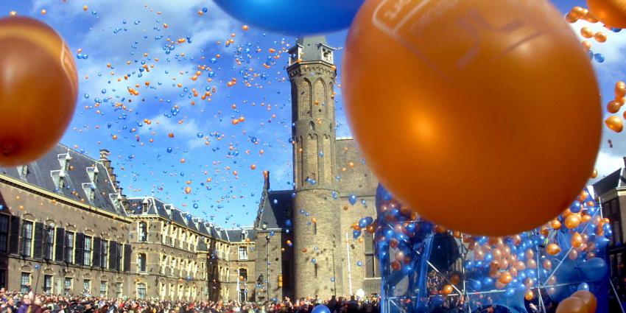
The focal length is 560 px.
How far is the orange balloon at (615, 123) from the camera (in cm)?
654.7
